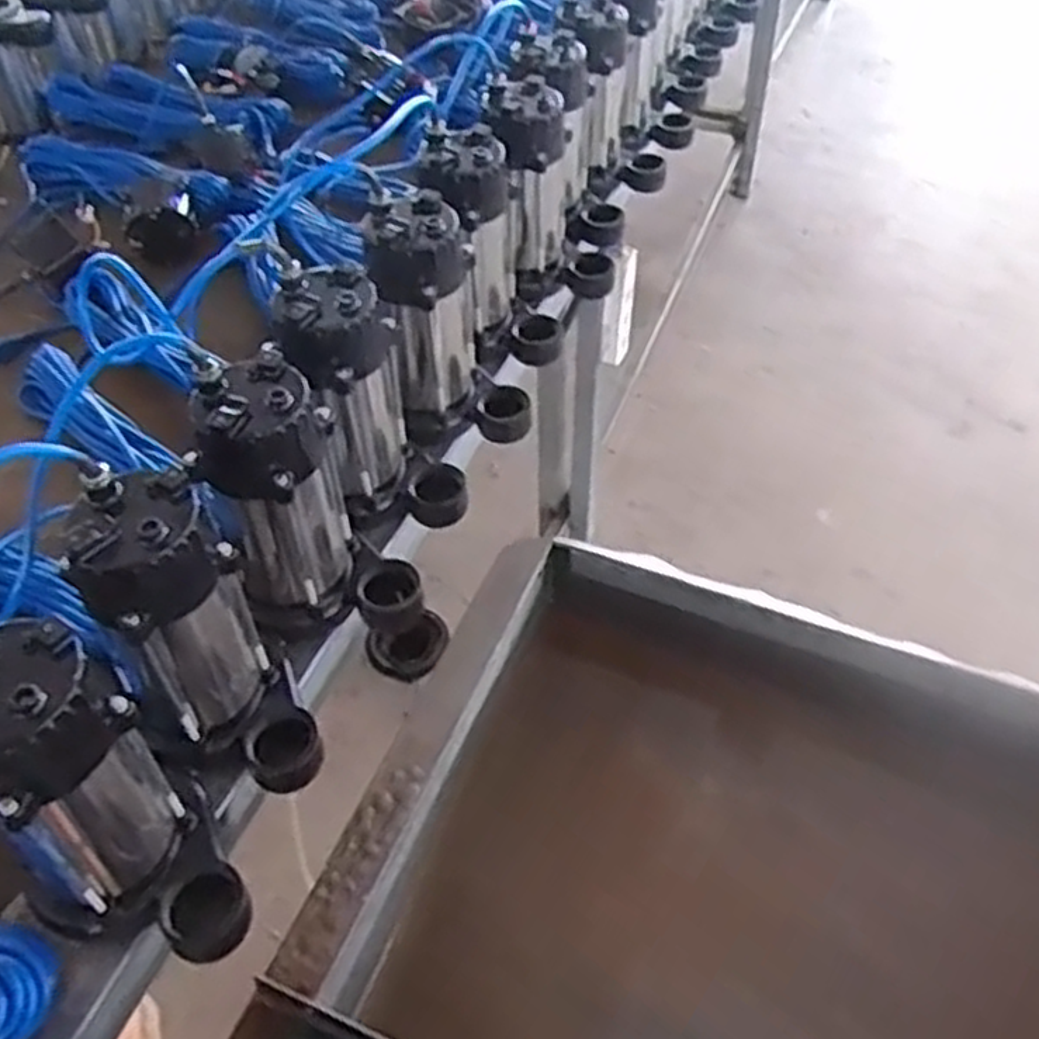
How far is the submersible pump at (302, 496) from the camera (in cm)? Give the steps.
Edge pixels: (210, 357), (388, 676)
True size ≈ 29.0 cm
Apparent size = sqrt((388 - 210)^2 + (676 - 357)^2) = 365 px
Focal length ≈ 990 px
Distance from the camera = focal length * true size / apparent size = 990 * 29.0 / 365 = 78.7 cm
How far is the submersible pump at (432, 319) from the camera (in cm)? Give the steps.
Edge pixels: (386, 198), (448, 438)
True size ≈ 24.0 cm
Apparent size = sqrt((448 - 386)^2 + (438 - 198)^2) = 248 px
Distance from the camera = focal length * true size / apparent size = 990 * 24.0 / 248 = 95.8 cm
